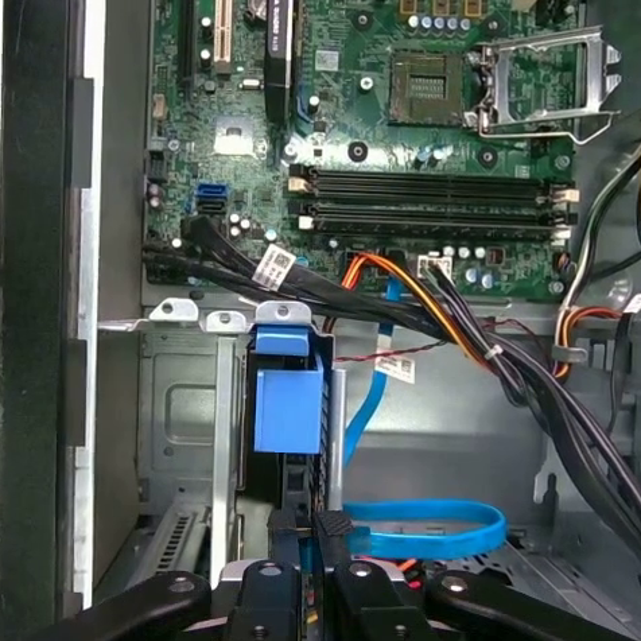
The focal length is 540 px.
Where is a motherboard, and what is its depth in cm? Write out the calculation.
Location: (315, 127)
Edges: (148, 141), (574, 151)
Size in the image = √((574 - 148)² + (151 - 141)²) = 426 px
Actual size ≈ 24.6 cm
Distance from the camera = focal length × actual size / size in the image = 540 × 24.6 / 426 = 31.2 cm
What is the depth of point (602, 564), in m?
0.275
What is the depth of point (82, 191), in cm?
15.7
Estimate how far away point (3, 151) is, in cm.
15.0
